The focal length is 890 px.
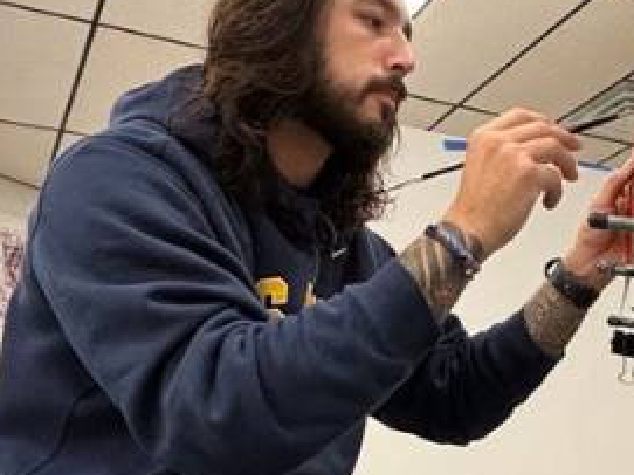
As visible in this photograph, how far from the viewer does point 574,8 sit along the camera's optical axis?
2918 mm

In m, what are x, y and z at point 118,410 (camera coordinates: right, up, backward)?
(-0.17, -0.15, -0.76)

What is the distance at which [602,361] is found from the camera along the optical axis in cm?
230

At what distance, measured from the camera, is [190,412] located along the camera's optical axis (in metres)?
0.63

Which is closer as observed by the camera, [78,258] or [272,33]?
[78,258]

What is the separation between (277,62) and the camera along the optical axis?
37.4 inches

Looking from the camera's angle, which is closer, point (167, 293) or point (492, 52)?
point (167, 293)

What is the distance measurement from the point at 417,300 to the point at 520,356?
377 millimetres

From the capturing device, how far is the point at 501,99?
3.49 m

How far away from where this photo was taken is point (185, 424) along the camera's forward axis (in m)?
0.63

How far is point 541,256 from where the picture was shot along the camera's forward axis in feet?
7.63

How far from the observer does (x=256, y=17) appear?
3.22ft

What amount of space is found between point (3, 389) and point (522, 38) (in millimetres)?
2619

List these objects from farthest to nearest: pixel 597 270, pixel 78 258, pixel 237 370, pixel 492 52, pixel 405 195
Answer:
pixel 492 52, pixel 405 195, pixel 597 270, pixel 78 258, pixel 237 370

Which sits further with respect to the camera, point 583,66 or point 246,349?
point 583,66

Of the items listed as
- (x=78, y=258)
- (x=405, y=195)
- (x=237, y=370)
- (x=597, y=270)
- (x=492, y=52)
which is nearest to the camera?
(x=237, y=370)

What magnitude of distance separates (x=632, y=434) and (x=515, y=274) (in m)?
0.53

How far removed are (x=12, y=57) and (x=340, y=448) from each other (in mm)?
2812

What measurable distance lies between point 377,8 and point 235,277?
39 centimetres

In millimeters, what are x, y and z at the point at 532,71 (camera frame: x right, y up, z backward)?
(794, 602, -3287)

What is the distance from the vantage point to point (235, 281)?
740 millimetres

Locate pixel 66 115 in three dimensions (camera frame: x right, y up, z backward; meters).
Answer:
(-1.01, 0.48, -3.76)

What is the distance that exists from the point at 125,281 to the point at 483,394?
1.57ft
